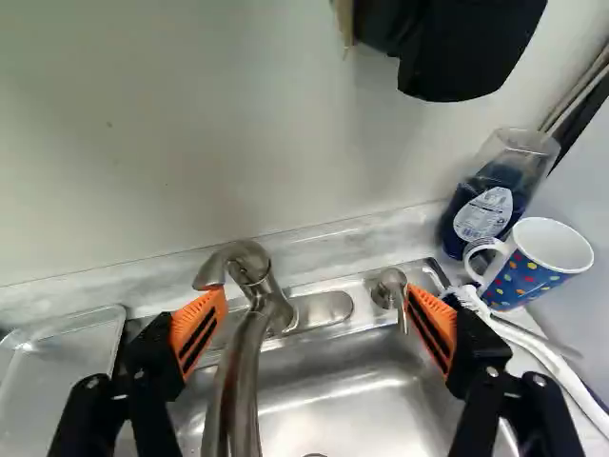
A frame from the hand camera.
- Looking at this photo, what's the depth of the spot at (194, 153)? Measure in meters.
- about 0.258 m
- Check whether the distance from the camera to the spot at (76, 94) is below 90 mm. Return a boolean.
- false
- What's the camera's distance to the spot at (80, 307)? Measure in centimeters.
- about 38.1 cm
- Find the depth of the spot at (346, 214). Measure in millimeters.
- about 387 mm
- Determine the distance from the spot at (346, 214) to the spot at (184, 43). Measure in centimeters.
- about 28.9 cm
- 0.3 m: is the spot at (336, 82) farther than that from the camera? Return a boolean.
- false
